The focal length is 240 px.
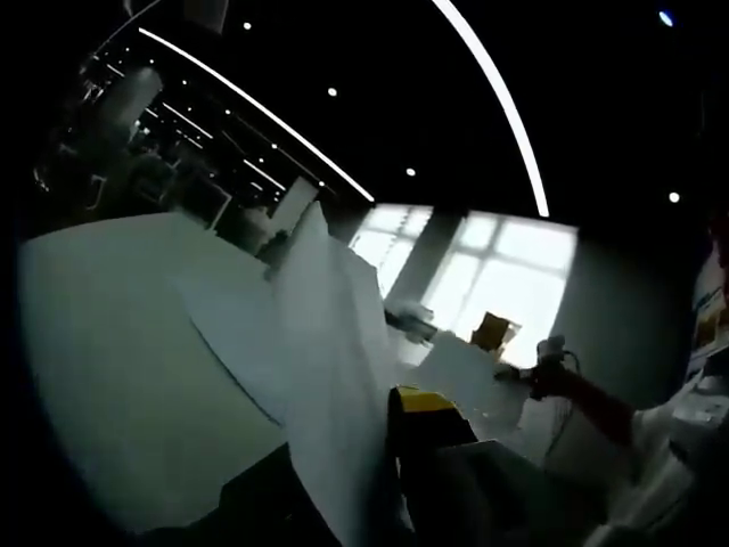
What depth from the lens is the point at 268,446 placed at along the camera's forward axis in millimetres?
106

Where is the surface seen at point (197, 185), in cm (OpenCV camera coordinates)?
(-145.3, -68.2, 132.4)

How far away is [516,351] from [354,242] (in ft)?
12.253

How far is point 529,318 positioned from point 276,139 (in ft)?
18.204

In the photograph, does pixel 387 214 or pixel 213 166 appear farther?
pixel 387 214

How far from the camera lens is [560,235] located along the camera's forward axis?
231.2 cm

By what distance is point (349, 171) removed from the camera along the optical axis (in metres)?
4.183

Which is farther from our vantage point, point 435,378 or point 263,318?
point 435,378

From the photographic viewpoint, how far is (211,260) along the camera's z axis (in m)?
0.435

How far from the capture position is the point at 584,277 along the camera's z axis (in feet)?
6.321

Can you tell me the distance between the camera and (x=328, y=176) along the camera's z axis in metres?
5.102

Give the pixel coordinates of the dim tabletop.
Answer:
(114, 343)

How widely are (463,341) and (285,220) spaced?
18.789 ft

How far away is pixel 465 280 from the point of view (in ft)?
9.549

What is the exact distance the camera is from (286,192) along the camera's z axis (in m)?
5.339

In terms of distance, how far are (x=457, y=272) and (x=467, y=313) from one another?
0.608 m

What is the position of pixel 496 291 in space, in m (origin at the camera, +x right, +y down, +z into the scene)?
(1.276, 0.200, 2.589)

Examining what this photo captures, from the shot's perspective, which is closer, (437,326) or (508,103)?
(508,103)

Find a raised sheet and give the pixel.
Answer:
[329, 376]
